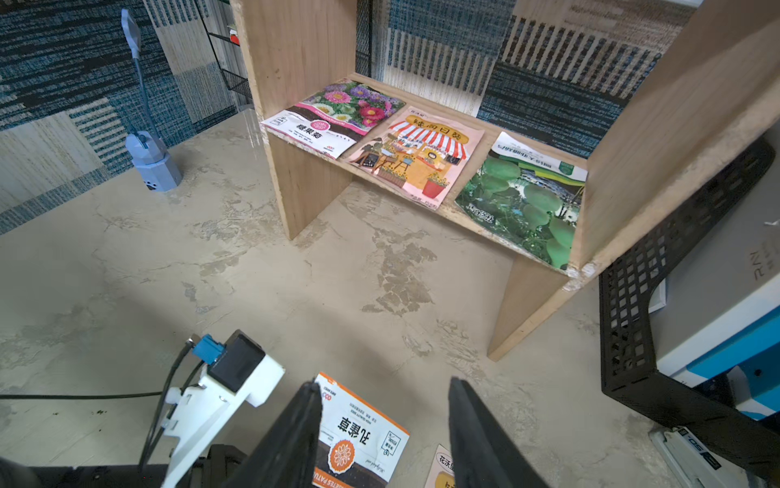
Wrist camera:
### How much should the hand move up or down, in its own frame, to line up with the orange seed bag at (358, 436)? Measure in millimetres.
down by 172 millimetres

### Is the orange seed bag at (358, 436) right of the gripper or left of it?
left

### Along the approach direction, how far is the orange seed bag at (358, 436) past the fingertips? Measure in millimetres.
87 millimetres

